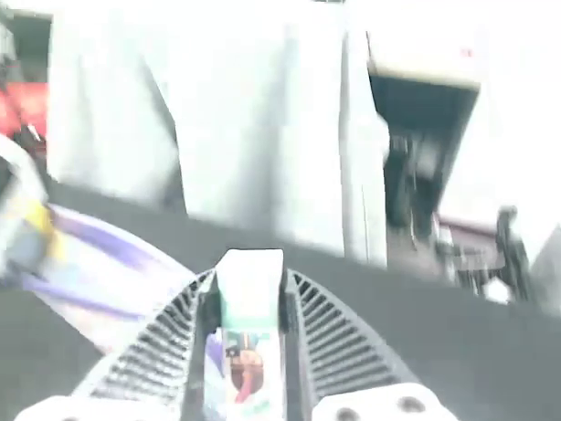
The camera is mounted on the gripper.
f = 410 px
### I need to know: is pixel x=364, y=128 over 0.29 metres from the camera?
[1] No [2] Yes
2

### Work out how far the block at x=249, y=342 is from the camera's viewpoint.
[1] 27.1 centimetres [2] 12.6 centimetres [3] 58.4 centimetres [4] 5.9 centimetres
2

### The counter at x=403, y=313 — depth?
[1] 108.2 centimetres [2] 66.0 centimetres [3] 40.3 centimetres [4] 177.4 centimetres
3

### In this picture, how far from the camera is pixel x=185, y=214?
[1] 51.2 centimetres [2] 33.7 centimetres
1

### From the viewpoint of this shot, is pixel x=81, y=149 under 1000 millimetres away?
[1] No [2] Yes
2

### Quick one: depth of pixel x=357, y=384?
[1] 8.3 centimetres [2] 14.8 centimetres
1

